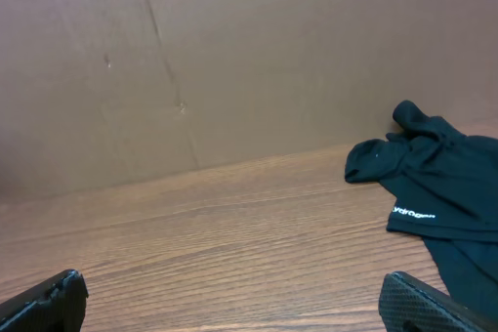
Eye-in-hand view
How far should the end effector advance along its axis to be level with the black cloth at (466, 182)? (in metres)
0.270 m.
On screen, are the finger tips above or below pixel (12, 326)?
Above.
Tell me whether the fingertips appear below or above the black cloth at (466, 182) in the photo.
Below.
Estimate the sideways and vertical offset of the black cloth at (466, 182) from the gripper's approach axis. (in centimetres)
Right by 28.1 cm / down by 9.8 cm.
